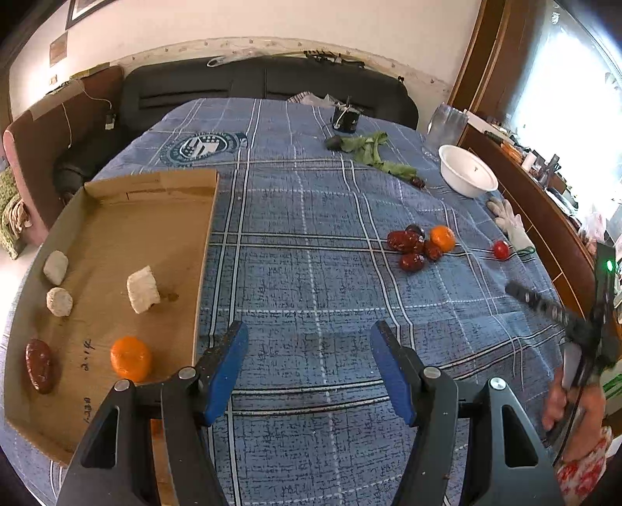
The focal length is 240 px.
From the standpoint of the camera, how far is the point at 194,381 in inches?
2.63

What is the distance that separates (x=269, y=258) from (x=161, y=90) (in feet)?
4.719

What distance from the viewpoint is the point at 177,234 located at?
0.707ft

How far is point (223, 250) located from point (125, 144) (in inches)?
54.95

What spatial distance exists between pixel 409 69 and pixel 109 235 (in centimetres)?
168.7

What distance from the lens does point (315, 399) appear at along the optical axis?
5.92 inches

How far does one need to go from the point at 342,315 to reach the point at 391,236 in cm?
10.9

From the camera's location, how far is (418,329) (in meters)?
0.200

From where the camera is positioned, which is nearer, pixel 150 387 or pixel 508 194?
pixel 150 387

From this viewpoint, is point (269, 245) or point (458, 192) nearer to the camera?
point (269, 245)

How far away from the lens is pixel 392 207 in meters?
0.309

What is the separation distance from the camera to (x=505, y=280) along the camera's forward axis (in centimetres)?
27.0

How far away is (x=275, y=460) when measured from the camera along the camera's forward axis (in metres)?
0.117

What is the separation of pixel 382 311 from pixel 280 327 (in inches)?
3.68

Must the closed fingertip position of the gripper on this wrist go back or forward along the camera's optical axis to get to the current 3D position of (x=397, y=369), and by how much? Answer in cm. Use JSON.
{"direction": "back", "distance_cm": 5.2}

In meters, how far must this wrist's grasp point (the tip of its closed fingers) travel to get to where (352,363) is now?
0.070

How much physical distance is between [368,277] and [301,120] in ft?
1.396

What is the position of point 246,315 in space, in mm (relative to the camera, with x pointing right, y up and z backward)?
(-51, -42, -184)

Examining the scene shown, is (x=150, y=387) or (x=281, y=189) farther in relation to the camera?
(x=281, y=189)

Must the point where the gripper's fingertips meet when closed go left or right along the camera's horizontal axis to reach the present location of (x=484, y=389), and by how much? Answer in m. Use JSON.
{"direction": "right", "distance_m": 0.063}

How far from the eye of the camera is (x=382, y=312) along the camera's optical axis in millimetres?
207

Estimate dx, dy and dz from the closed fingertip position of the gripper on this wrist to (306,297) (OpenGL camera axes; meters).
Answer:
(-0.002, 0.005, -0.074)

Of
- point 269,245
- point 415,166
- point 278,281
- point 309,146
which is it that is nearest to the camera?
point 278,281

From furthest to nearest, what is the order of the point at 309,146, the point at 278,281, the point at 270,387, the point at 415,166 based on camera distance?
the point at 415,166
the point at 309,146
the point at 278,281
the point at 270,387

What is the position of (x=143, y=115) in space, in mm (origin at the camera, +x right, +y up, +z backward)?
(-973, 855, -947)

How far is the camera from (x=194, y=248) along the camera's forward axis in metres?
0.210

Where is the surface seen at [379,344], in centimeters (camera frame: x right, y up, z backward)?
(3.2, -3.7, -10.1)
